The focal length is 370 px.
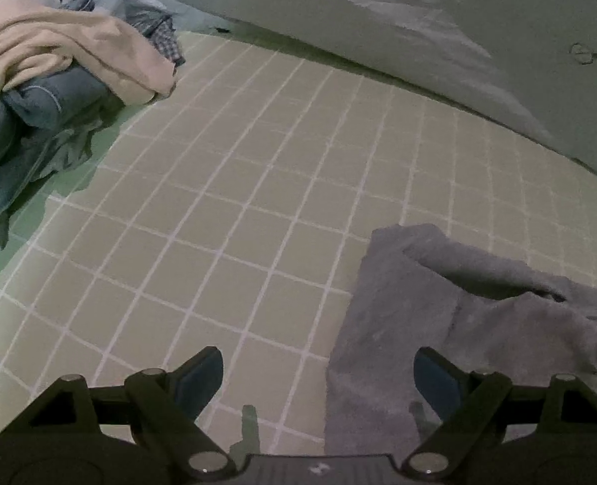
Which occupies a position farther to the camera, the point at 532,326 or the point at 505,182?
the point at 505,182

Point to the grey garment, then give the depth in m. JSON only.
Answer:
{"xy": [493, 342], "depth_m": 0.204}

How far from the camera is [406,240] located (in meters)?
0.246

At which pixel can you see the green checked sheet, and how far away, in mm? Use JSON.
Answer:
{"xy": [244, 211], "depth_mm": 272}

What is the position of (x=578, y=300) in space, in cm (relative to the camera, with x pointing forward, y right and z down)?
(23.2, 22.7, 4.6)

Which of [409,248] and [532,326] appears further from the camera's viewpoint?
[409,248]

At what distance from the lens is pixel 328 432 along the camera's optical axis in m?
0.176

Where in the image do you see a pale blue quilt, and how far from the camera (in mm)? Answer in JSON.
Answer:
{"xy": [419, 26], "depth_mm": 323}

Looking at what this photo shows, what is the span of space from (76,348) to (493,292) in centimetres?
27.6

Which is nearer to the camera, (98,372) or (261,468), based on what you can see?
(261,468)

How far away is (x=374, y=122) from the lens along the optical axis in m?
0.353

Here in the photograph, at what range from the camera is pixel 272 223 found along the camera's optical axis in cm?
26.7

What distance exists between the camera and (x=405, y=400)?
7.31 inches

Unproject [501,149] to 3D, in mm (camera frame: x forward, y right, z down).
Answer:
(350, 221, -104)

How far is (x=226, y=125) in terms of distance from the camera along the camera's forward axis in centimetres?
33.4

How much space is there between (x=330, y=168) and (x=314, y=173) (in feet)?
0.052

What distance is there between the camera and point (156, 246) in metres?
0.249

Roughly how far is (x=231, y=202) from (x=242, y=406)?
151 mm

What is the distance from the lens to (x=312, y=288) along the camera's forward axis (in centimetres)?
23.7

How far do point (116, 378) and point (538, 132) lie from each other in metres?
0.476
